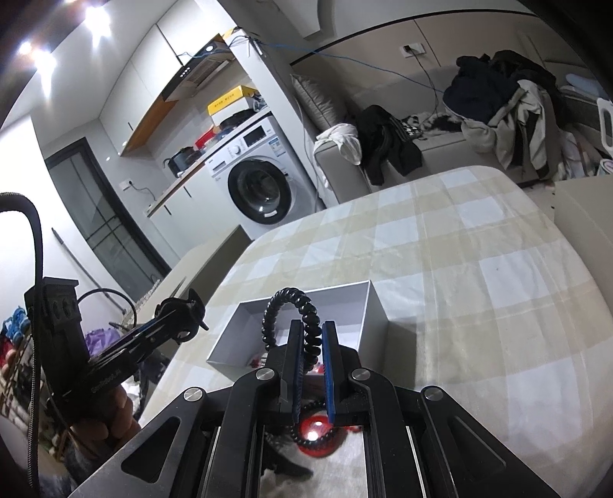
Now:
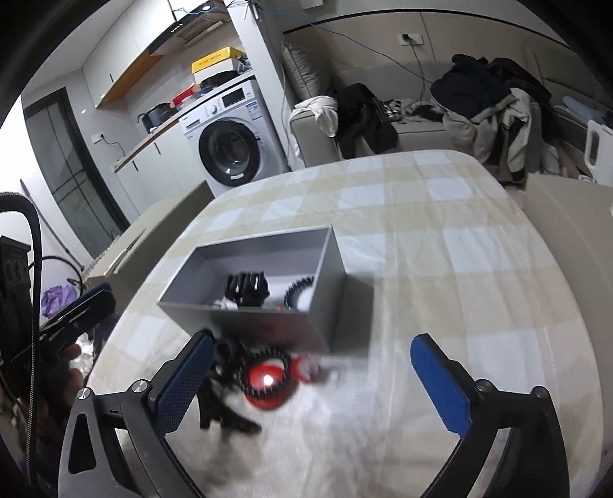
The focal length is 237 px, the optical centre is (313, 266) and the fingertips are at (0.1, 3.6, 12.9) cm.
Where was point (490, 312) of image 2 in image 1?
[529, 345]
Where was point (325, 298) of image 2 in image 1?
[370, 348]
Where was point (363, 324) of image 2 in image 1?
[407, 371]
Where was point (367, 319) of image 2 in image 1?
[411, 366]
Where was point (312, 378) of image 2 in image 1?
[359, 427]
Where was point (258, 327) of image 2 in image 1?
[307, 385]
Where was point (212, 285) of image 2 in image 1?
[259, 338]
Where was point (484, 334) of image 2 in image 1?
[523, 369]
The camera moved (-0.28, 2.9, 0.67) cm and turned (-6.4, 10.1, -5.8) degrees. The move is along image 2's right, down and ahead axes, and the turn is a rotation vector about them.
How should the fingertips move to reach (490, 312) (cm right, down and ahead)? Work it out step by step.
In image 1: (529, 345)
Lens distortion: too large to triangulate
Depth by eye: about 16.6 cm
Right of the camera: about 16.0 cm
Down from the camera: about 4.1 cm
Offset = (right, down, depth) - fingertips = (16.0, 4.1, 16.6) - (0.1, 3.6, 12.9) = (15.9, 0.5, 3.7) cm
Between the fingers? no
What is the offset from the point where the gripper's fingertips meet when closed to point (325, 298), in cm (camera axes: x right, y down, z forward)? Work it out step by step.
In image 1: (370, 348)
Lens distortion: too large to triangulate
Depth by eye: about 18.6 cm
Right of the camera = (x - centre x) * depth / focal length = (325 - 313) * 18.6 / 237 = 0.9 cm
Down from the camera = (y - centre y) * depth / focal length = (298 - 266) * 18.6 / 237 = 2.5 cm
Offset = (right, down, depth) - fingertips = (0.9, 2.5, 18.6) - (0.1, 3.6, 12.9) = (0.8, -1.1, 5.7) cm
Between the fingers? no
